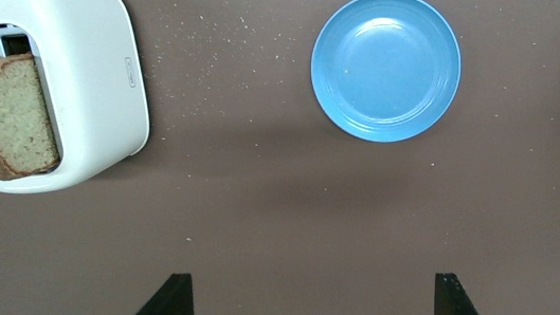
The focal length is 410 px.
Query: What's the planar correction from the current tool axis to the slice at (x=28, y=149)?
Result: left by 28.2 centimeters; up by 2.2 centimeters
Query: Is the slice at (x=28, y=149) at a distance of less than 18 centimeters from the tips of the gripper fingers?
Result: no
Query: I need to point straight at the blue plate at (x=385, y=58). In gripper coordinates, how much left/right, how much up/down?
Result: right by 7.0 centimeters; up by 12.0 centimeters
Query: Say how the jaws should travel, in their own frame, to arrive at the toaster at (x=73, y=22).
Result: left by 26.2 centimeters; up by 14.6 centimeters; forward by 26.2 centimeters
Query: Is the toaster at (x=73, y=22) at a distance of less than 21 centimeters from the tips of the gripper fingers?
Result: no
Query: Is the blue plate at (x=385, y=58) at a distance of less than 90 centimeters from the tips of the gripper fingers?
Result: yes
